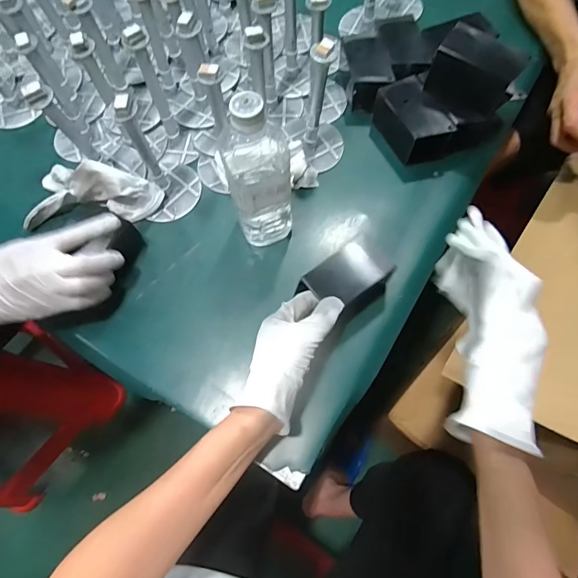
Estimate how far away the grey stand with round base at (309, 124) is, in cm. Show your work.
Opposite edges: (312, 46), (322, 173)
Physical span ≈ 15.9 cm
Apparent span = √((322 − 312)² + (173 − 46)²) = 127 px
Focal length ≈ 390 px
Distance from the camera = focal length × physical span ÷ apparent span = 390 × 15.9 ÷ 127 = 48.8 cm
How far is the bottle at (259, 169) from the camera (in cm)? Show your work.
Opposite edges: (239, 91), (278, 241)
Physical span ≈ 16.6 cm
Apparent span = √((278 − 239)² + (241 − 91)²) = 155 px
Distance from the camera = focal length × physical span ÷ apparent span = 390 × 16.6 ÷ 155 = 41.8 cm
